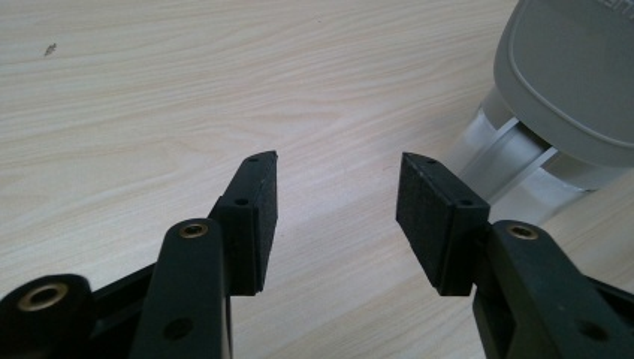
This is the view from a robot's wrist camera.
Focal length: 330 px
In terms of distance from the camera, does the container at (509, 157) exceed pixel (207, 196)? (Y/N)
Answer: N.
